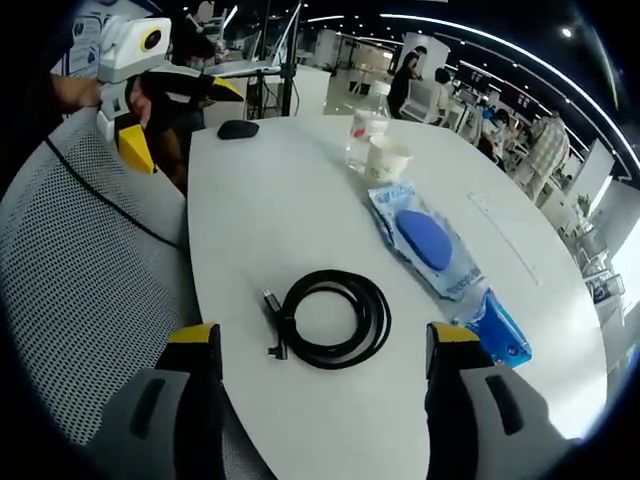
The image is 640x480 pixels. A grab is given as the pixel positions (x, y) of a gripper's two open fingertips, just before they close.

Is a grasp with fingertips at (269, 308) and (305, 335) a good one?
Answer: No

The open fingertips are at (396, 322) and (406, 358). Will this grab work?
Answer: No

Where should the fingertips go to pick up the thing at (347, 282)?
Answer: [[312, 329], [326, 380]]

